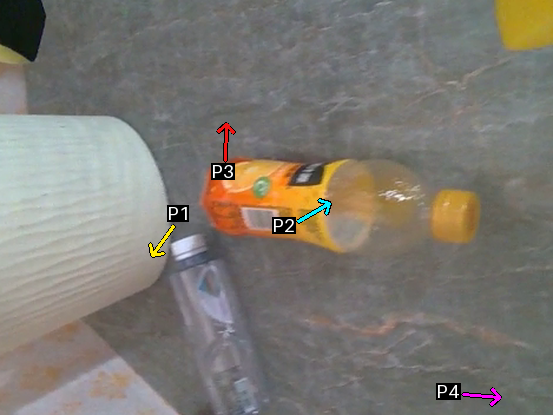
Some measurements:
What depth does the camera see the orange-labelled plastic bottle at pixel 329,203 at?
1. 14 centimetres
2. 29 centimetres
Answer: 2
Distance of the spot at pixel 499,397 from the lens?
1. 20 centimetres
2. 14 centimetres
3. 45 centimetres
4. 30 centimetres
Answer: 4
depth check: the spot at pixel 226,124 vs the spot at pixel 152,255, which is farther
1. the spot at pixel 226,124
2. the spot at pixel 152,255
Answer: 2
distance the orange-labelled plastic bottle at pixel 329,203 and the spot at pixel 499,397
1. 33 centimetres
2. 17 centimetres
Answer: 2
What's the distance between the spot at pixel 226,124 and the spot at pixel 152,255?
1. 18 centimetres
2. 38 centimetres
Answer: 1
